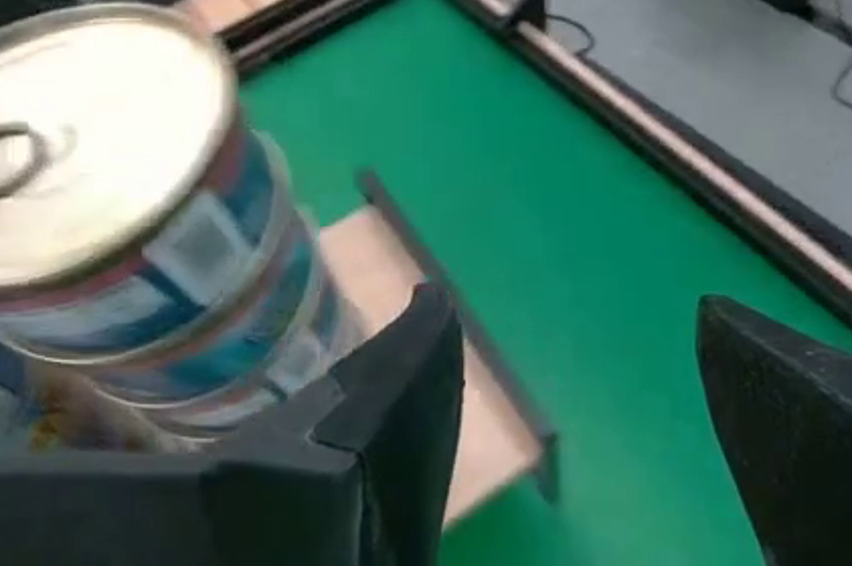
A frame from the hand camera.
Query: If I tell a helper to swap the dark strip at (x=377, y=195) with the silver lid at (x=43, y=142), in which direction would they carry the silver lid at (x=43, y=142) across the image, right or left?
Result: Right.
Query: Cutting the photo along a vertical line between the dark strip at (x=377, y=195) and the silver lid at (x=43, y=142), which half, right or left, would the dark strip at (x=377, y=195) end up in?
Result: Right.
